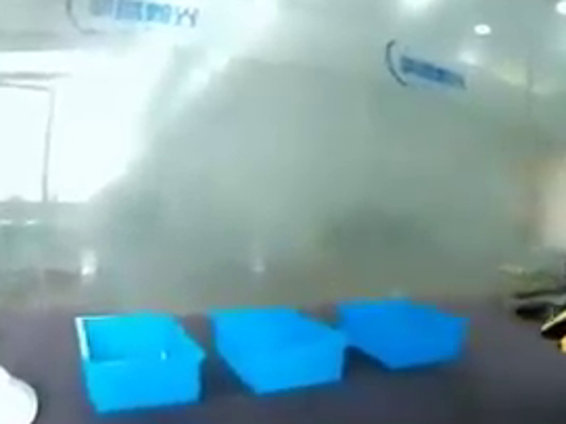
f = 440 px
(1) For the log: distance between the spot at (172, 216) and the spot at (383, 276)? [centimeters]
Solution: 47.0 centimeters
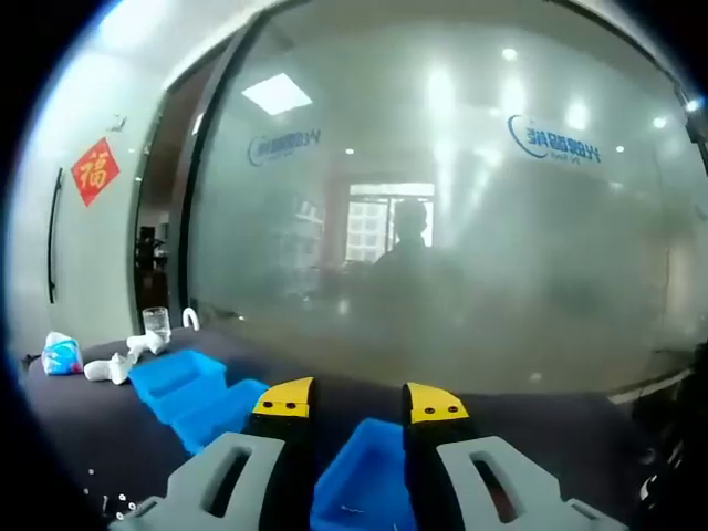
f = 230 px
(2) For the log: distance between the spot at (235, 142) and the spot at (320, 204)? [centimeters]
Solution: 41.3 centimeters
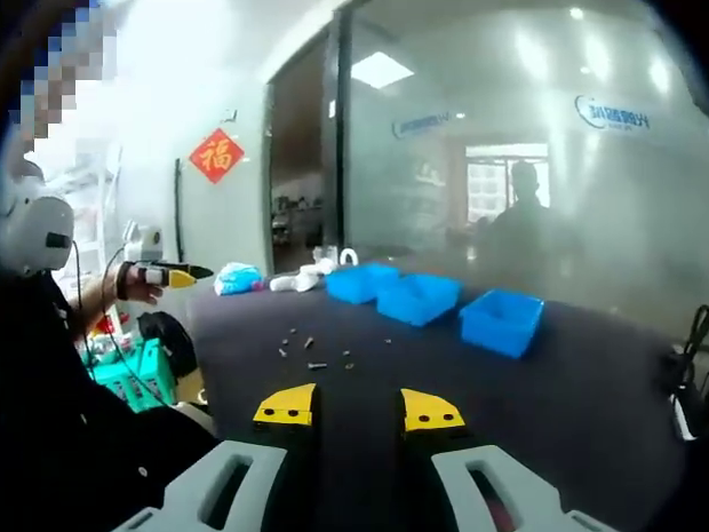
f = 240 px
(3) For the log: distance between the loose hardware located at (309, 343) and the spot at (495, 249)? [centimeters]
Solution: 55.4 centimeters
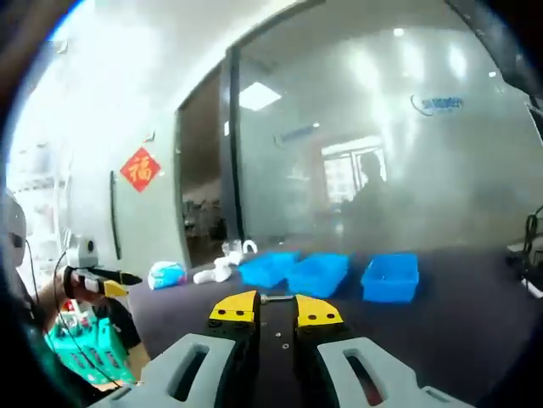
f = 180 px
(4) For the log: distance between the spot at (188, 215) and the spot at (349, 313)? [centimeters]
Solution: 167.4 centimeters
